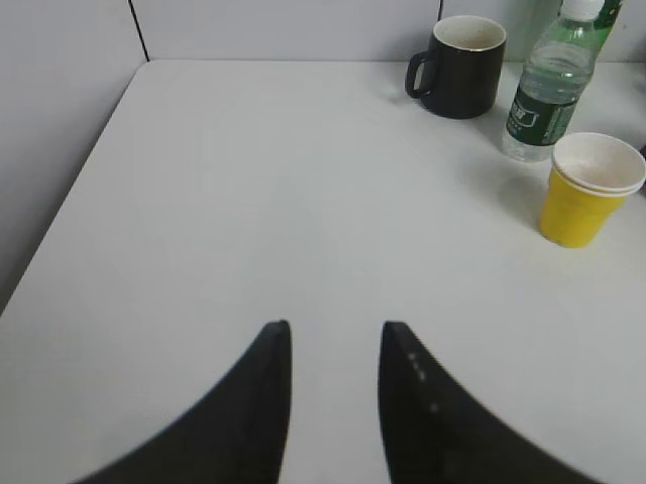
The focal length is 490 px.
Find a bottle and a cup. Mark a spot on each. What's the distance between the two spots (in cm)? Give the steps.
Bottle: at (559, 66), depth ≈ 45.7 cm
Cup: at (460, 61), depth ≈ 53.6 cm
Offset in the image plane ≈ 7.5 cm
Depth offset = 53.6 − 45.7 = 7.9 cm
Total distance = √(offset in the image plane² + depth offset²) = √(7.5² + 7.9²) = 10.9 cm
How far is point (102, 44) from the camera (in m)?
0.597
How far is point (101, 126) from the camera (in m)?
0.624
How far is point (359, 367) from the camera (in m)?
0.370
